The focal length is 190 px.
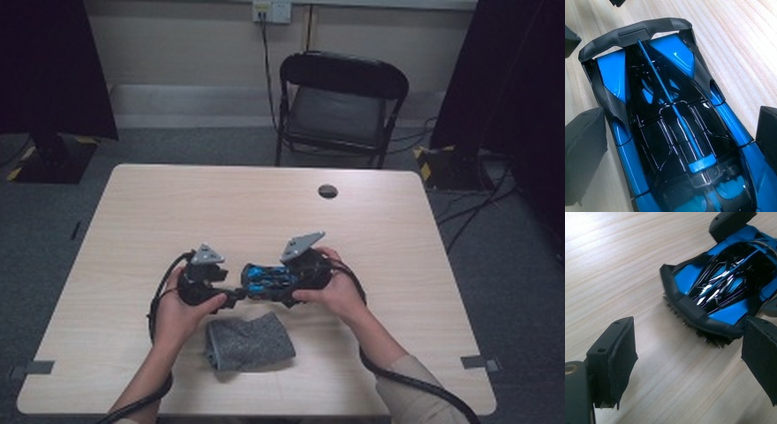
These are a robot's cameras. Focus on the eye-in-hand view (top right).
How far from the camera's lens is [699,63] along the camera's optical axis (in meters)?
0.104

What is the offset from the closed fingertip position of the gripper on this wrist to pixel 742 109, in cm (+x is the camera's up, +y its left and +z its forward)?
(0.4, -4.3, 1.7)

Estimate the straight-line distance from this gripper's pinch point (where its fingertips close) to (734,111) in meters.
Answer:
0.041

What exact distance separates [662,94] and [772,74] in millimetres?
95

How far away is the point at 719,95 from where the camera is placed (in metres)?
0.104

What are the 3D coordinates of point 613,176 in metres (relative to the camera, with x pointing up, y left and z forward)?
(-0.040, 0.033, 0.107)

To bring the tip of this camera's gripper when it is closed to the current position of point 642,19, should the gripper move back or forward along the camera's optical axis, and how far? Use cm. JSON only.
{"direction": "forward", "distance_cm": 5.3}

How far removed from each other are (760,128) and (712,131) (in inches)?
0.82

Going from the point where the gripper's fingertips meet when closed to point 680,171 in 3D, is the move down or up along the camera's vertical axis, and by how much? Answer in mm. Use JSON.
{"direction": "down", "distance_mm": 22}

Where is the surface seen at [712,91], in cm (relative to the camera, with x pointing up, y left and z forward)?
(0.8, -2.2, 10.4)

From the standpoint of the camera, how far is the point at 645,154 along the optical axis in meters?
0.087

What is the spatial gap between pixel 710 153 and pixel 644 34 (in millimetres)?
76

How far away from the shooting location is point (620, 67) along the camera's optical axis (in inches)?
3.92

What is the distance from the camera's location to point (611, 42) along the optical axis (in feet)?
0.350

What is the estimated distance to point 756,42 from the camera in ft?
0.520

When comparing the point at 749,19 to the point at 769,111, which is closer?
the point at 769,111

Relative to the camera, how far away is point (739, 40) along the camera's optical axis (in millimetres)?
159

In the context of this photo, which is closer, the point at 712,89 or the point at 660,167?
the point at 660,167

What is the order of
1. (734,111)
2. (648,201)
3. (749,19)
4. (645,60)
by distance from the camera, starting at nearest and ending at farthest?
1. (648,201)
2. (645,60)
3. (734,111)
4. (749,19)

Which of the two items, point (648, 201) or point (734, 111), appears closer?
point (648, 201)

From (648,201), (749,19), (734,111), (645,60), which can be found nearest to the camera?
(648,201)

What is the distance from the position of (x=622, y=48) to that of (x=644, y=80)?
2.5 cm

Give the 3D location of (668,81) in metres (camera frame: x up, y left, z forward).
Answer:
(0.013, 0.001, 0.104)

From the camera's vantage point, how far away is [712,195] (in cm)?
7.9

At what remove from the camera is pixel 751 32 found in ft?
0.538

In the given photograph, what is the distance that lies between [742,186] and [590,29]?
15.8 cm

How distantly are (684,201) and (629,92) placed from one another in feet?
0.185
